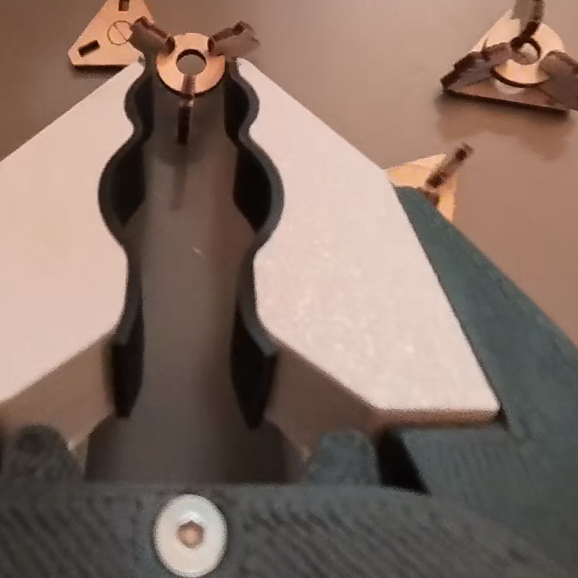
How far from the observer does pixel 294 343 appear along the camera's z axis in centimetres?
7.5

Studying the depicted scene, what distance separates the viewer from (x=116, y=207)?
98 mm

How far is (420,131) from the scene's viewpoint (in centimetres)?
15.5

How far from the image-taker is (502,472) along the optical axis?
0.227 ft

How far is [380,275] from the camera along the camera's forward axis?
0.275 feet

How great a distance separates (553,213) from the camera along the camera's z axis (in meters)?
0.154

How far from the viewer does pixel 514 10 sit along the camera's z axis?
150mm

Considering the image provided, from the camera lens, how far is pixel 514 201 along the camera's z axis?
15.4cm
